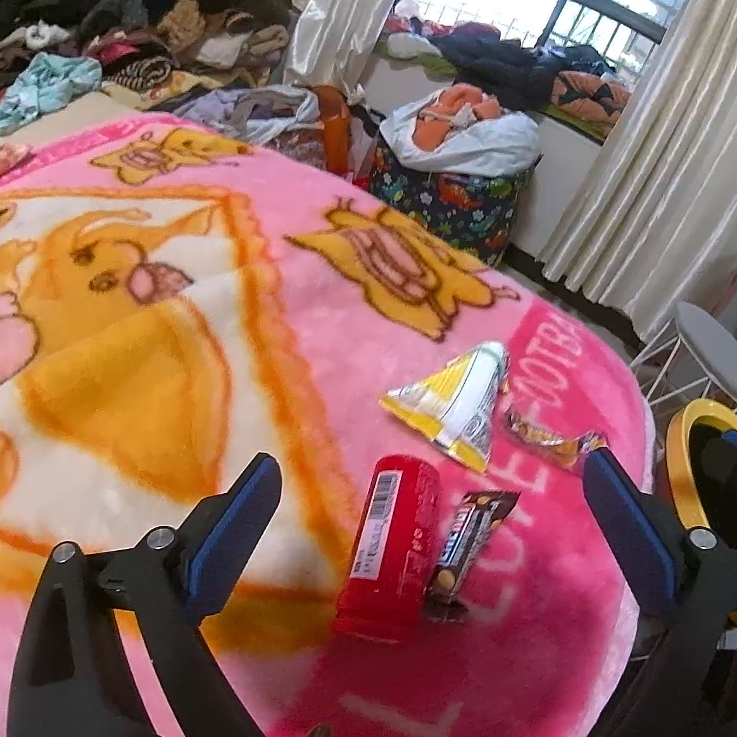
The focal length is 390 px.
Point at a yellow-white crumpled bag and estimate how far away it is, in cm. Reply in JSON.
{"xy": [459, 404], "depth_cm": 22.2}
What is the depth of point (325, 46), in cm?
120.9
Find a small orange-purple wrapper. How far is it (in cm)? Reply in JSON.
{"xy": [554, 439], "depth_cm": 26.2}
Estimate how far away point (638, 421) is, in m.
0.337
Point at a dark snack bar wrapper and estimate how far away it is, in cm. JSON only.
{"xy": [469, 550], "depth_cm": 16.6}
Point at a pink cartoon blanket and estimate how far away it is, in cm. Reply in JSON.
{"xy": [111, 306], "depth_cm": 19.9}
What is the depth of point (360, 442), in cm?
20.8
